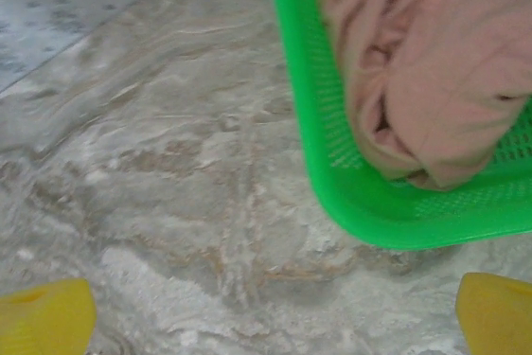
Give me the side offset to the marble at 136,168, measured from the fingertips. (Unit: centimetres)
Left 16.3 cm.

Give me the side offset to the pink cloth at 444,49, measured from the fingertips. (Unit: centimetres)
Right 12.2 cm.

If I want the jaws centered on the pink cloth at 444,49 vertically in the wrist view, how far up or down do I go in centimetres?
Up 2.8 cm.

How much reach is still needed along the approach axis to get level with the marble at 136,168 in centimetres?
32.8 cm.

Depth estimate for the pink cloth at 444,49, please. (Unit: centimetres)
26.0 cm.

